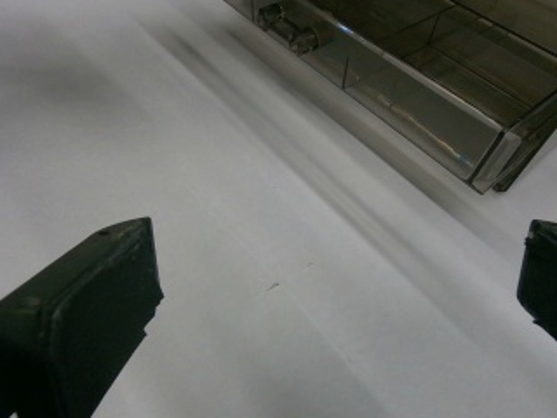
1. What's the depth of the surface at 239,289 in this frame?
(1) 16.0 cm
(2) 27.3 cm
(1) 16.0 cm
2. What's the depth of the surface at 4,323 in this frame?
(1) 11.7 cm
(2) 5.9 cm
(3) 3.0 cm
(2) 5.9 cm
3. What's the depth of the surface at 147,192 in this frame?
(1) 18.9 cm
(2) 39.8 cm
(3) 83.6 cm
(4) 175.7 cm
(1) 18.9 cm
